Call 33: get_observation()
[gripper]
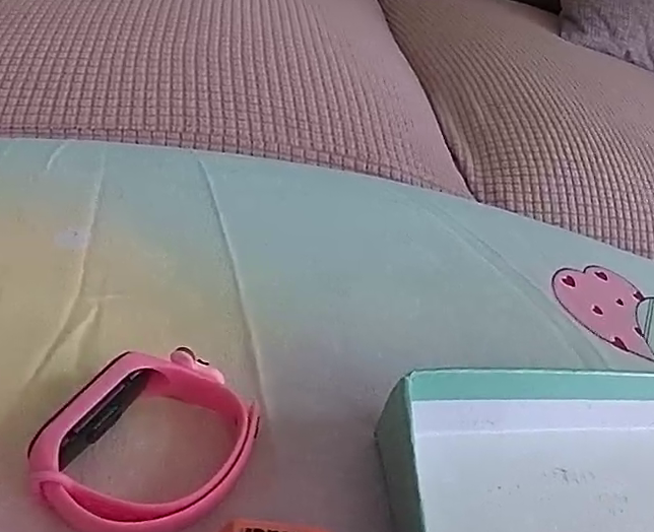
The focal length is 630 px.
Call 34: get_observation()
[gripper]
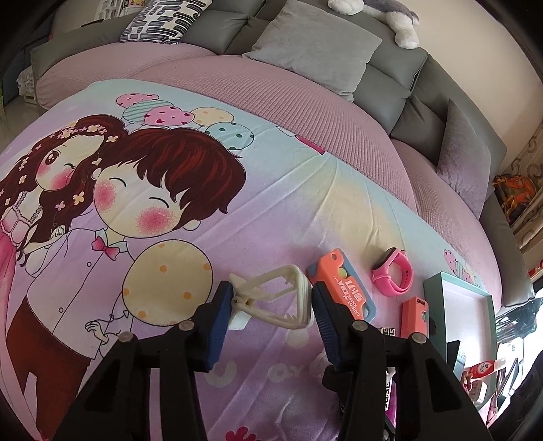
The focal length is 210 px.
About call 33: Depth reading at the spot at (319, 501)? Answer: ~17.1 centimeters
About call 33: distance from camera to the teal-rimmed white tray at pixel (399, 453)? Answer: ~16.6 centimeters
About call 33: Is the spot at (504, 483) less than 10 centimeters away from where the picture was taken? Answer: No
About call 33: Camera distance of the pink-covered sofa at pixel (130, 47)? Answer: ~37.9 centimeters
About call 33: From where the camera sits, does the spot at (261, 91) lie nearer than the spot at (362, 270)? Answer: No
